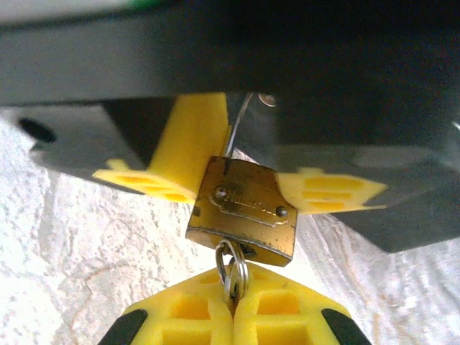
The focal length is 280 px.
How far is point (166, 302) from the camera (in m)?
0.07
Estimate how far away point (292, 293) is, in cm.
7.0
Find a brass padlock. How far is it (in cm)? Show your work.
Location: (241, 208)
Edge pixels: (197, 194), (295, 225)
Size in the image = sqrt((295 - 197)^2 + (225 - 194)^2) = 103 px
Physical size ≈ 2.9 cm
Depth = focal length * physical size / size in the image = 280 * 2.9 / 103 = 7.9 cm
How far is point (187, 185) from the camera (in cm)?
7.0
